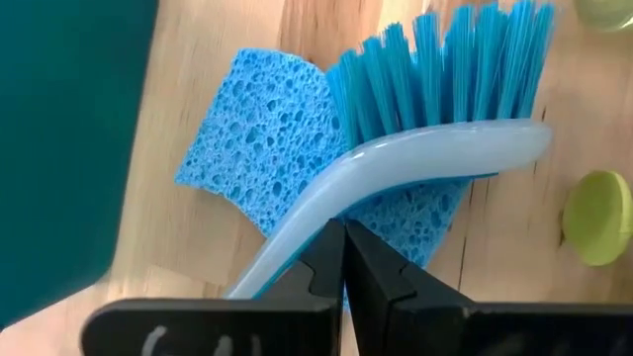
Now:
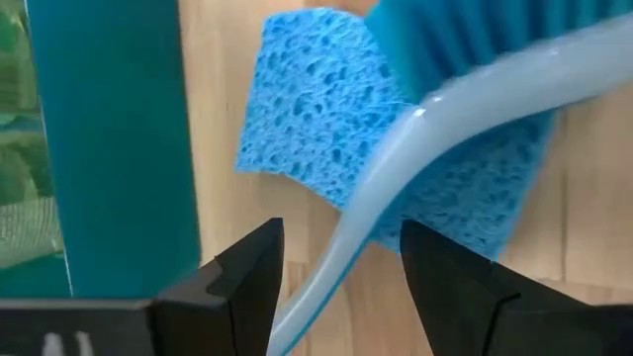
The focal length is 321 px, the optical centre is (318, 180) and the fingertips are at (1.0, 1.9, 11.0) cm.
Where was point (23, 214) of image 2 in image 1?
out of view
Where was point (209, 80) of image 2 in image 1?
[169, 87]
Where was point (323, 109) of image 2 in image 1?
[274, 143]
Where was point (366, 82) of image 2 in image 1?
[317, 129]
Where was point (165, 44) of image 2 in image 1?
[134, 42]
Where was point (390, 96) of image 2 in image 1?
[336, 146]
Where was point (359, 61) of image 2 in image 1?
[315, 109]
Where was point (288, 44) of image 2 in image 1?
[255, 77]
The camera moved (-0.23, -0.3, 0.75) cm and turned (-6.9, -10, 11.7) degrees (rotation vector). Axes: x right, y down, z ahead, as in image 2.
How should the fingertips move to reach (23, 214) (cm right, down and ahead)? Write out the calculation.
Match in image 1: out of view, so can't triangulate
Estimated depth ~ 17.1 cm
Right of the camera ~ -15.9 cm
Down from the camera ~ 1.8 cm
From the fingertips = (right, down, depth) - fingertips = (-15.9, 1.8, 17.1) - (1.0, 1.9, 11.0) = (-16.9, -0.1, 6.1) cm
Between the fingers? no
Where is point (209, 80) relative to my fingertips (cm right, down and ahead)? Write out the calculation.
Match in image 1: (169, 87)
Lens distortion: small
With the camera's turn undone = (169, 87) rotated by (6.9, 10, -11.7) degrees = (210, 78)
Shift in y = 78 - 80 = -2 px, too small to triangulate
Estimated depth ~ 15.5 cm
Right of the camera = (x - centre x) * depth / focal length = (209 - 318) * 15.5 / 321 = -5.3 cm
Down from the camera = (y - centre y) * depth / focal length = (80 - 180) * 15.5 / 321 = -4.8 cm
From the fingertips = (right, down, depth) - fingertips = (-5.3, -4.8, 15.5) - (1.0, 1.9, 11.0) = (-6.3, -6.7, 4.5) cm
Between the fingers? no
